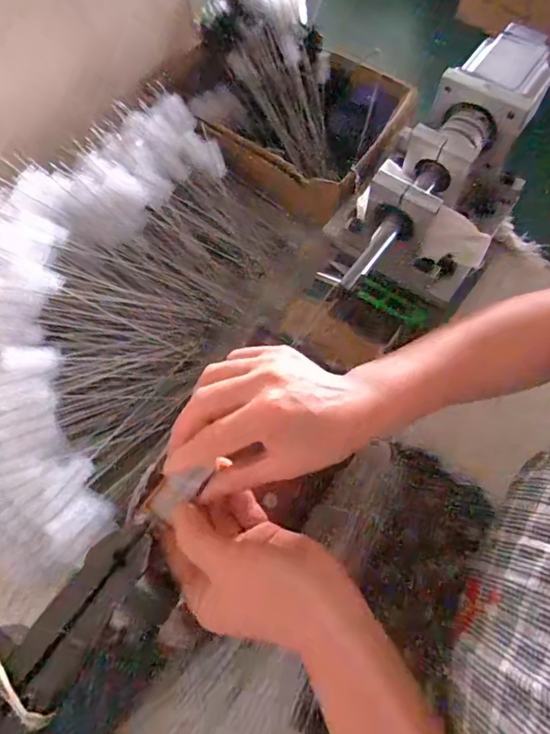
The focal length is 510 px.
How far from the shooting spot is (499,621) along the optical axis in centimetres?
29.5

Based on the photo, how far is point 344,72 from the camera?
0.591 metres

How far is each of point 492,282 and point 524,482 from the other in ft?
1.059

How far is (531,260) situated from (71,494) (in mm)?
532

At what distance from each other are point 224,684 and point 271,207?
0.446m

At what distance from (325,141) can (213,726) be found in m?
0.602

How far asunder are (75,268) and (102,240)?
1.63 inches

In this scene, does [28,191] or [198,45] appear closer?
[28,191]

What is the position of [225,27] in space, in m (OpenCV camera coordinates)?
(-0.062, -0.422, 0.588)

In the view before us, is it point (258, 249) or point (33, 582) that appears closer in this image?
point (33, 582)

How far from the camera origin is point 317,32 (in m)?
0.582

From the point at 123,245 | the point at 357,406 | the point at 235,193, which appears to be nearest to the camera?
the point at 357,406

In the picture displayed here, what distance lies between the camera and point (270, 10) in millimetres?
572

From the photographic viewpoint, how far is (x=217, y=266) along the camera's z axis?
53.9 cm

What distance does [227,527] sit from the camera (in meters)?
0.357

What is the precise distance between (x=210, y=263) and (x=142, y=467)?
0.218 meters

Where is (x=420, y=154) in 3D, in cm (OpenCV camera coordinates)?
(13.2, -19.4, 44.1)

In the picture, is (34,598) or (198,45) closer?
(34,598)

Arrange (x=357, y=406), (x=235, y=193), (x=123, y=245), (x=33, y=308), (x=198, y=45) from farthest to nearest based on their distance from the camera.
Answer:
(x=198, y=45) → (x=235, y=193) → (x=123, y=245) → (x=33, y=308) → (x=357, y=406)

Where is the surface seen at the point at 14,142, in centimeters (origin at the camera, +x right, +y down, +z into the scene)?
(-27.0, -23.3, 50.3)

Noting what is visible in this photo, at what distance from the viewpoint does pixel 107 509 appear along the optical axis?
43.1cm

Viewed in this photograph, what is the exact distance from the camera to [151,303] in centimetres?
49.4

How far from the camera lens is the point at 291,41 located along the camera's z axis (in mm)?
583
